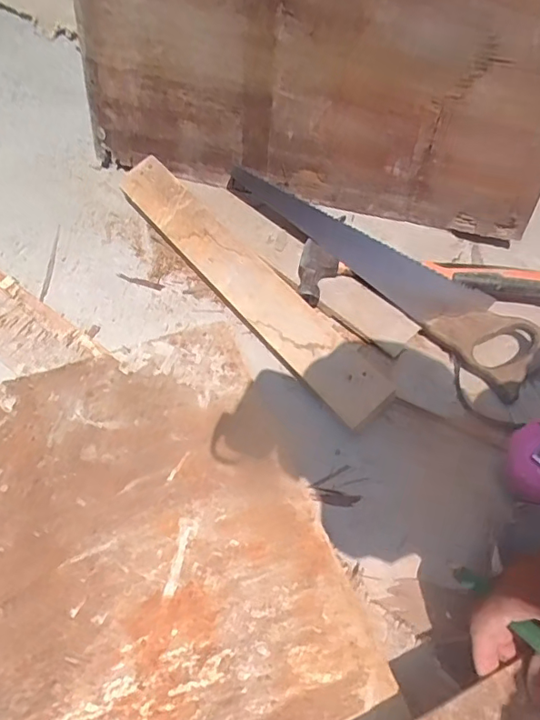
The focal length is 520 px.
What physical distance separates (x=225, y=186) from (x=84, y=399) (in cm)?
36.2

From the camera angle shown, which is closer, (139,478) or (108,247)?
(139,478)

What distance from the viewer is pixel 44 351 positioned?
60.5cm

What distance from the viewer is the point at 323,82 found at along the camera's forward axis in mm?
607

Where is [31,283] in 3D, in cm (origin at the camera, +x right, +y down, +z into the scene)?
(-30.5, -9.8, 66.9)

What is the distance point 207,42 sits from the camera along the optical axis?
0.614m

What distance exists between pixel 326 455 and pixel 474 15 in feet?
1.496

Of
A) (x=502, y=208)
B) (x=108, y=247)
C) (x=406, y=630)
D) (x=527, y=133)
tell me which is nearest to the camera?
(x=406, y=630)

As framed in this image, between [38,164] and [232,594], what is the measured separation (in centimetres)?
68.9

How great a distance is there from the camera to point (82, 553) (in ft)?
1.476

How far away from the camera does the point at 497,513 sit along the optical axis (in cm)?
51.8

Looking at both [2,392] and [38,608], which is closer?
[38,608]

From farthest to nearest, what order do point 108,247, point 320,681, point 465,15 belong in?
point 108,247 → point 465,15 → point 320,681

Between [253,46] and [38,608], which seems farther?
[253,46]

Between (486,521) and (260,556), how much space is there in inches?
9.14

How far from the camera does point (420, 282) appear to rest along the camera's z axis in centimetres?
60.8

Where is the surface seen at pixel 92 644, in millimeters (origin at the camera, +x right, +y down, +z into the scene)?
(-141, 225, 415)

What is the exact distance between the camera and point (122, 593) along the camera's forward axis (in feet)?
1.424

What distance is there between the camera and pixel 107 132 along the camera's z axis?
0.720 metres

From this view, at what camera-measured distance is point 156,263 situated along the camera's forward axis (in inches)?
26.43

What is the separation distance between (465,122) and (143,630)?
603 millimetres

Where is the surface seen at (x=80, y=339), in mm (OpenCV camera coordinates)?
(-223, -24, 615)

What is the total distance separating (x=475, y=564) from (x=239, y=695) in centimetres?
24.9
